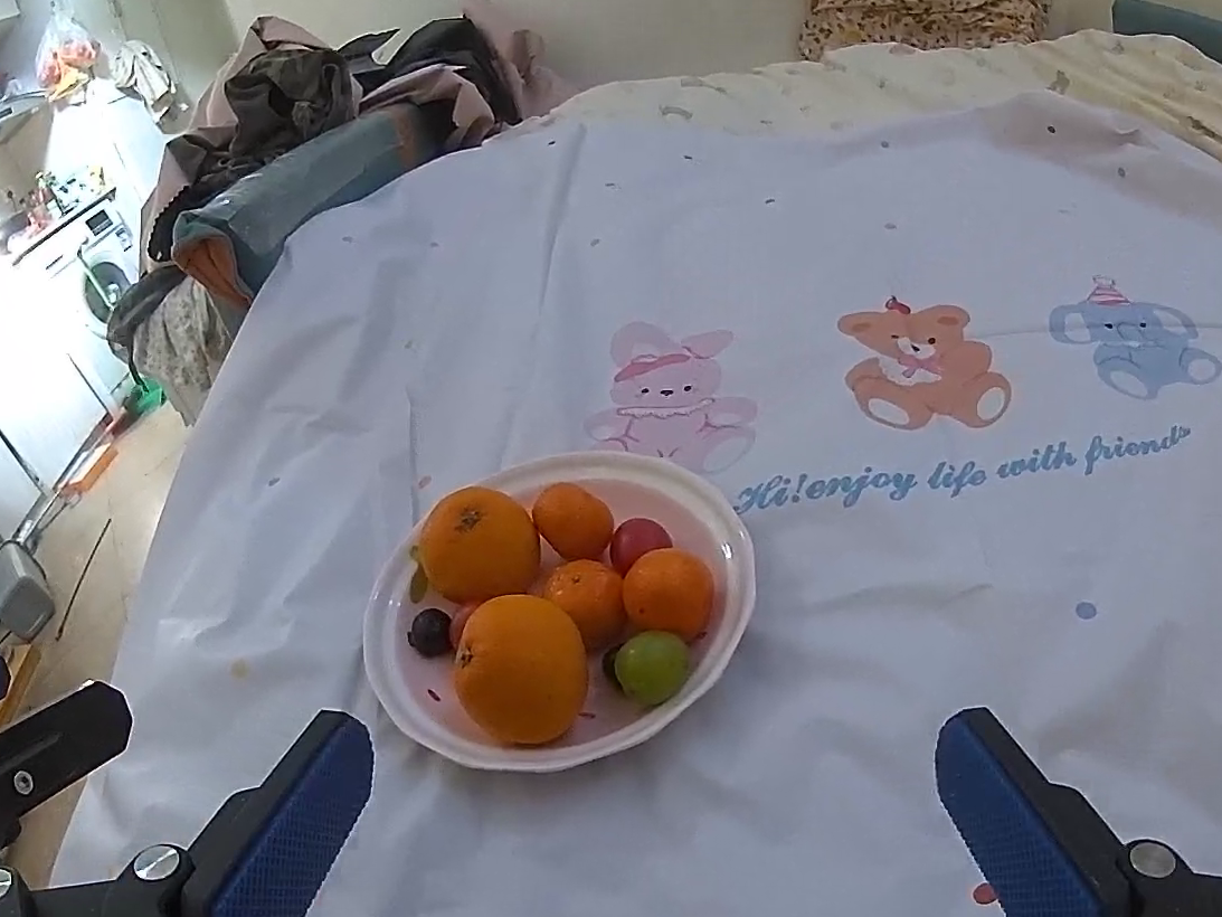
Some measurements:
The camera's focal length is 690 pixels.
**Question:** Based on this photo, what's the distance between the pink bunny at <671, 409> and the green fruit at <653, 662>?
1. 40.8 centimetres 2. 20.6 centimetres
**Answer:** 2.

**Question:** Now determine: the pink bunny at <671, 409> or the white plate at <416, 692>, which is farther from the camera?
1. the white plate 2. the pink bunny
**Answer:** 2.

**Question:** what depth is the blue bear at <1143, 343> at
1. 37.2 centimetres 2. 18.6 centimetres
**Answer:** 1.

